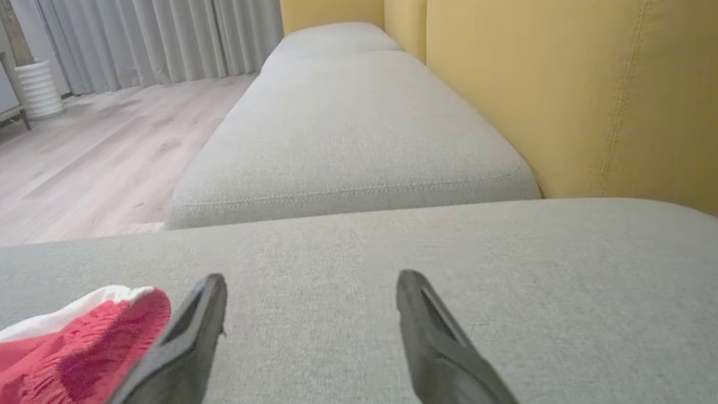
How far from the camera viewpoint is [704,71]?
494mm

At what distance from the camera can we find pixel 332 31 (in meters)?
2.276

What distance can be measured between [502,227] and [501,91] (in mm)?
485

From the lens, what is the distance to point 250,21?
11.505 feet

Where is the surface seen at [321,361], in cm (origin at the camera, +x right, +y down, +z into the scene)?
(-2.3, 9.8, 25.0)

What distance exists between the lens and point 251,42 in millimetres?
3577

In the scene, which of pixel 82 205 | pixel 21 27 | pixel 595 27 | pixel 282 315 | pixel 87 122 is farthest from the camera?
pixel 21 27

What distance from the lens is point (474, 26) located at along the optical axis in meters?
0.973

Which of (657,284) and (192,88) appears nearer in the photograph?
(657,284)

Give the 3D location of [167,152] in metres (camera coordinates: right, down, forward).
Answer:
(-0.893, -0.235, 1.919)

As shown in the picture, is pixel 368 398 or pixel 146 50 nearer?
pixel 368 398

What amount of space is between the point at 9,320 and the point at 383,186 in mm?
448

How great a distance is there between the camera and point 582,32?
566mm

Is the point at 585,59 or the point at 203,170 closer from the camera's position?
the point at 585,59

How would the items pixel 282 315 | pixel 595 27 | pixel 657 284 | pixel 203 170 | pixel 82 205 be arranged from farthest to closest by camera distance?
1. pixel 82 205
2. pixel 203 170
3. pixel 595 27
4. pixel 657 284
5. pixel 282 315

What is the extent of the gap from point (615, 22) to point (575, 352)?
41.1 centimetres

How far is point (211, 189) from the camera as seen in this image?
610 mm

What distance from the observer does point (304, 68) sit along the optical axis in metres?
1.286

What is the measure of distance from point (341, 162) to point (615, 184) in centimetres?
35.0

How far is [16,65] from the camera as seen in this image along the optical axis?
9.124 feet

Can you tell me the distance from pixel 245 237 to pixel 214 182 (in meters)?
0.249

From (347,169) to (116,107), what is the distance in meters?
2.980

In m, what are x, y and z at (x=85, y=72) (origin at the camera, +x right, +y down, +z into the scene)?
(-2.405, -1.153, 3.572)
